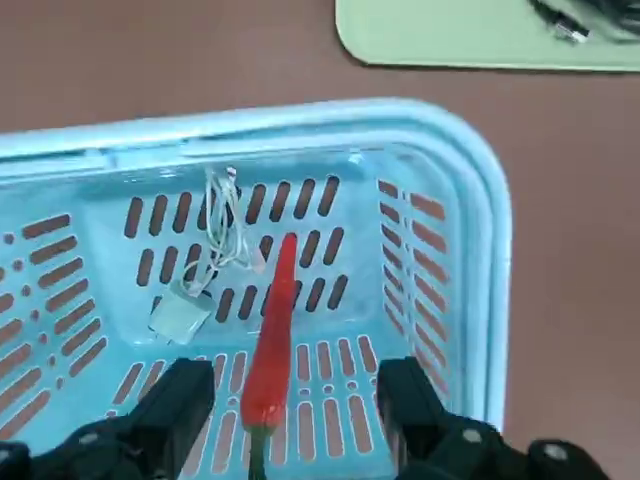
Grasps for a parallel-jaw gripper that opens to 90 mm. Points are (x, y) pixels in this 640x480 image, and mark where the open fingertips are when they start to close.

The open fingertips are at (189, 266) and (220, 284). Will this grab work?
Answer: Yes

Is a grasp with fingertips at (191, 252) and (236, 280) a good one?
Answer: Yes

